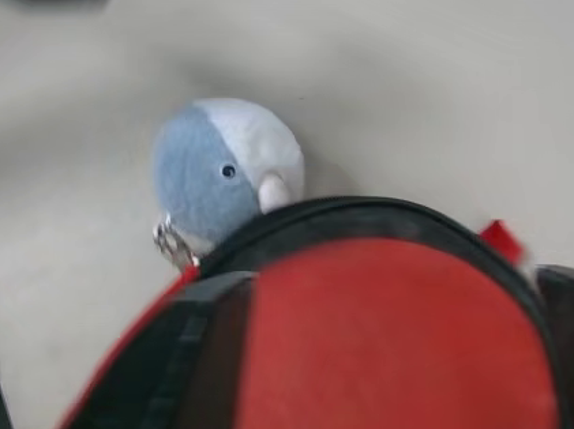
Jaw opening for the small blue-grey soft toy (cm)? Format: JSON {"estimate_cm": 6.7}
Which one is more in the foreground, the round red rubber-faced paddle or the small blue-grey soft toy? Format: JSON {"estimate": "round red rubber-faced paddle"}
